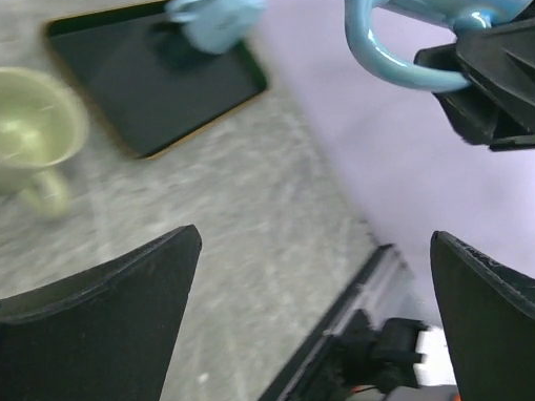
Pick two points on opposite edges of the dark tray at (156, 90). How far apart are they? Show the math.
Real span ≈ 18.4 cm
Edge pixels: (122, 7), (200, 131)
Span in the image = √((200 - 122)² + (131 - 7)²) = 146 px
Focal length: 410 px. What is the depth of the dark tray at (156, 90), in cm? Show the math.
Distance = focal length × real span / span in the image = 410 × 18.4 / 146 = 51.7 cm
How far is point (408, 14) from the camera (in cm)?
21.4
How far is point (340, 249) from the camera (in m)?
0.731
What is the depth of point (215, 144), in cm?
59.3
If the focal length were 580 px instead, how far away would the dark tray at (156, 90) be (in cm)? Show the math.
Distance = focal length × real span / span in the image = 580 × 18.4 / 146 = 73.1 cm
